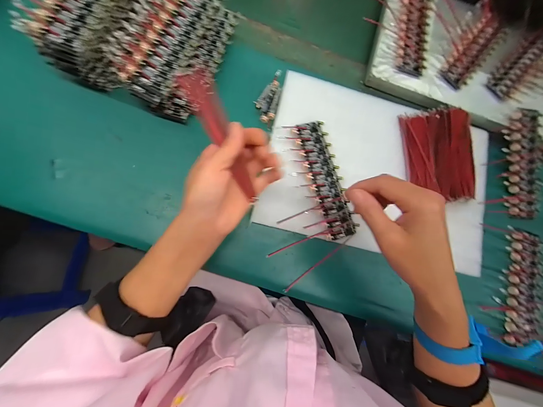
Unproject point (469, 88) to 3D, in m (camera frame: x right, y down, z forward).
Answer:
(0.301, -0.174, 0.363)

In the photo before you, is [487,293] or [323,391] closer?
[323,391]

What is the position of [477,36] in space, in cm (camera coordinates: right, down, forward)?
(32.4, -26.4, 37.7)

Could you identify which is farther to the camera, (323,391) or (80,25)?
(80,25)

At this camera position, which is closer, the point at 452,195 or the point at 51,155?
the point at 452,195

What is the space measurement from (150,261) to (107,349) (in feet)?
0.259

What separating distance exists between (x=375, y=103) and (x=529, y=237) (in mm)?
301

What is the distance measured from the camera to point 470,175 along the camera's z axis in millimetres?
326

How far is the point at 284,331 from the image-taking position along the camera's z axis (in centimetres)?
23.8

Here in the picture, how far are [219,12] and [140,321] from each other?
0.385 metres

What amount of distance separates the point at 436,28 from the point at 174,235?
0.483 meters

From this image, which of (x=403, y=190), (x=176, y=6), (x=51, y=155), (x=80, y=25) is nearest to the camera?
(x=403, y=190)

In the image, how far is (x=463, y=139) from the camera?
334 mm

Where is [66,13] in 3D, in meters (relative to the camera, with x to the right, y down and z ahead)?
(-0.210, -0.195, 0.245)

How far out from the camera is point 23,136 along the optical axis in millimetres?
335

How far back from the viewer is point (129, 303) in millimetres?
215

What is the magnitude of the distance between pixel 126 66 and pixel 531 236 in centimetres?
58.4

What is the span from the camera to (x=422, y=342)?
0.732 ft

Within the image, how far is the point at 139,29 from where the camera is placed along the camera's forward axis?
271mm

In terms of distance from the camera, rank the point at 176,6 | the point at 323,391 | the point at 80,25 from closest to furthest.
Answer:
the point at 323,391 < the point at 80,25 < the point at 176,6

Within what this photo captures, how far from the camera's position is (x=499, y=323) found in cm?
32.0

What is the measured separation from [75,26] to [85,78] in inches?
2.04

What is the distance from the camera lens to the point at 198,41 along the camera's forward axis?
29.4cm
